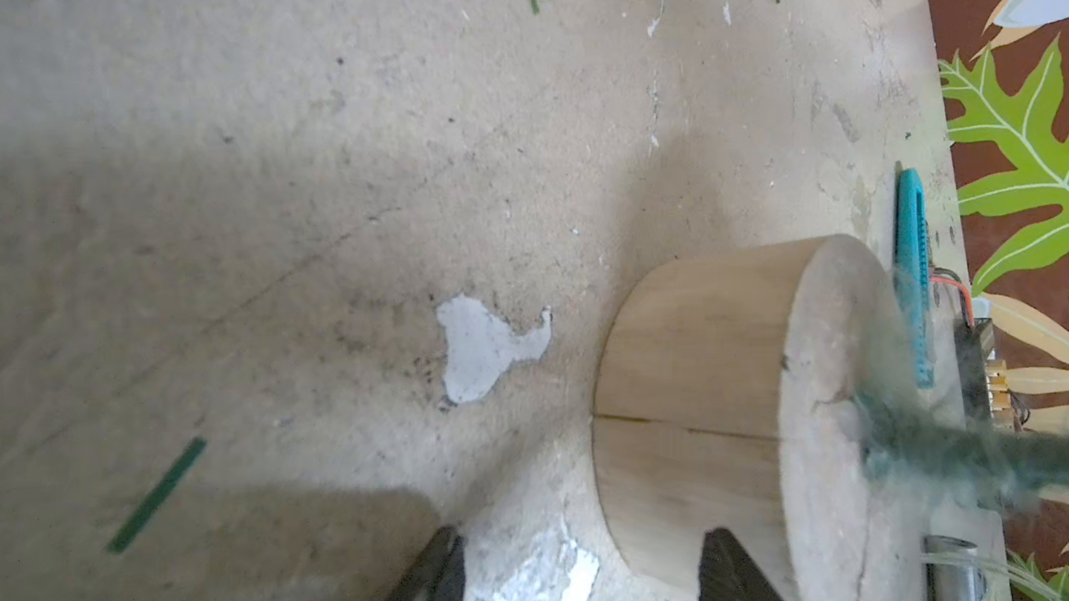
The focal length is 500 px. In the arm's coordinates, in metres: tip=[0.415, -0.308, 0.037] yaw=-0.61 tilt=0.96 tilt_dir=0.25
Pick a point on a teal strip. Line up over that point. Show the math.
Teal strip: pixel (912, 268)
Spot straight below the gripper: (515, 535)
Gap right in the image ≈ 0.291 m
Gap up in the image ≈ 0.099 m
Image right, in the arm's axes = (cos(yaw), sin(yaw)) = (cos(-0.61), sin(-0.61)) = (0.820, -0.573)
Image up, in the arm's axes = (-sin(yaw), cos(yaw)) = (0.573, 0.820)
Move = gap right × image right + gap up × image up = 0.291 × (0.820, -0.573) + 0.099 × (0.573, 0.820) = (0.295, -0.086) m
Goal = tip + move = (0.415, -0.308) + (0.295, -0.086) = (0.710, -0.394) m
Distance to move = √(0.295² + (-0.086)²) = 0.307 m
Already lined up (within 0.02 m)? 0.307 ≥ 0.02, so no
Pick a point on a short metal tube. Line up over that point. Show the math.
Short metal tube: pixel (954, 585)
Spot straight below the gripper: (515, 535)
Gap right in the image ≈ 0.308 m
Gap up in the image ≈ -0.078 m
Image right, in the arm's axes = (cos(yaw), sin(yaw)) = (cos(-0.61), sin(-0.61)) = (0.820, -0.573)
Image up, in the arm's axes = (-sin(yaw), cos(yaw)) = (0.573, 0.820)
Move = gap right × image right + gap up × image up = 0.308 × (0.820, -0.573) + (-0.078) × (0.573, 0.820) = (0.208, -0.240) m
Goal = tip + move = (0.415, -0.308) + (0.208, -0.240) = (0.623, -0.548) m
Distance to move = √(0.208² + (-0.240)²) = 0.318 m
Already lined up (within 0.02 m)? 0.318 ≥ 0.02, so no
